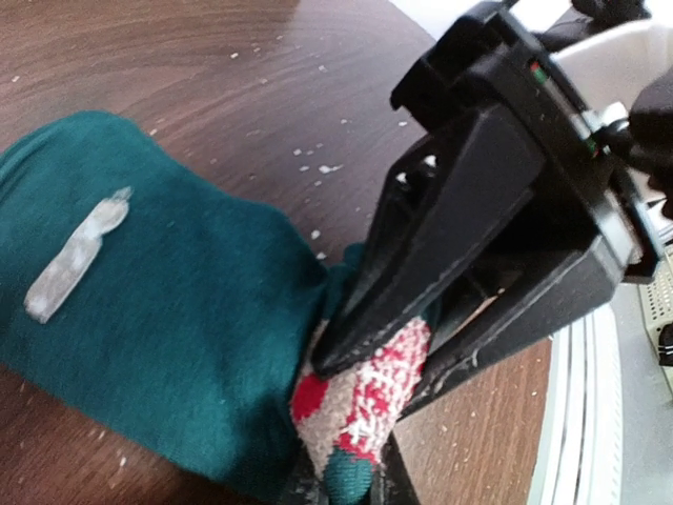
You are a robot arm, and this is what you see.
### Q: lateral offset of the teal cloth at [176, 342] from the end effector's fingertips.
left by 4.5 cm

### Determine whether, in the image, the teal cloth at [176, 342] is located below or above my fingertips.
above

